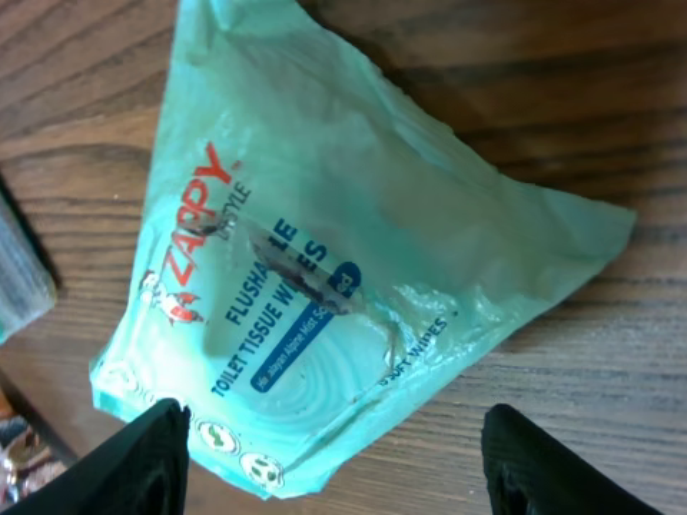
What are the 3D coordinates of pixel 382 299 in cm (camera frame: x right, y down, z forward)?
(0.7, 0.7, 7.9)

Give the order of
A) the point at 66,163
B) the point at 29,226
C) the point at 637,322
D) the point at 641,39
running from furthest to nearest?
1. the point at 29,226
2. the point at 66,163
3. the point at 637,322
4. the point at 641,39

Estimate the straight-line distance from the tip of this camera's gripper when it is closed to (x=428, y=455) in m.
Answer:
0.05

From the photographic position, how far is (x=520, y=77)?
0.08 metres

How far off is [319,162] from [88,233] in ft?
0.31

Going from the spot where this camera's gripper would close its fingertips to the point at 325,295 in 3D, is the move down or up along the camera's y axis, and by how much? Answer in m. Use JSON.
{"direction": "up", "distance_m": 0.028}

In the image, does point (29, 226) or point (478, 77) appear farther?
point (29, 226)

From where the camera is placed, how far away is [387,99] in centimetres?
7.8

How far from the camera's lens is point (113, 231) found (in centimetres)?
13.3

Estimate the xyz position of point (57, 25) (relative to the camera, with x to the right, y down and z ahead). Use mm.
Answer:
(-63, -52, 102)

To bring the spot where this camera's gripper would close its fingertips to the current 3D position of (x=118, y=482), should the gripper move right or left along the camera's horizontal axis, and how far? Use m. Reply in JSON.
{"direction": "left", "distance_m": 0.034}

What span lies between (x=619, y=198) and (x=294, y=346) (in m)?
0.06

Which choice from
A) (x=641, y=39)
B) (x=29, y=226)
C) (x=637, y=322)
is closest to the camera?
(x=641, y=39)

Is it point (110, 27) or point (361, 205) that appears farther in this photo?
point (110, 27)

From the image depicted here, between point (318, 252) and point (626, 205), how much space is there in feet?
0.18

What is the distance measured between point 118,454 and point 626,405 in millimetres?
103

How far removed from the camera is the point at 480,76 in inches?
3.08

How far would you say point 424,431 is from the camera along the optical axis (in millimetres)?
131

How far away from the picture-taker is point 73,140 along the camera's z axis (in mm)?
119

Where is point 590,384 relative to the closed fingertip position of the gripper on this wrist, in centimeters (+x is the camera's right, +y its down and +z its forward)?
(5.5, -0.6, 0.8)

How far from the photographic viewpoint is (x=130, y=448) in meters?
0.07

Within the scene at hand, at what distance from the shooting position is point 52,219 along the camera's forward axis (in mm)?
140

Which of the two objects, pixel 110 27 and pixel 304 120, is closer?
pixel 304 120

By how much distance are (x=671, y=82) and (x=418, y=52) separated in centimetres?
3.9

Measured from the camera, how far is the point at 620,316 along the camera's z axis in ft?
0.30

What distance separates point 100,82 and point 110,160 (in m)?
0.02

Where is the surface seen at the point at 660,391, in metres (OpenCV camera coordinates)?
(0.068, 0.029, 0.098)
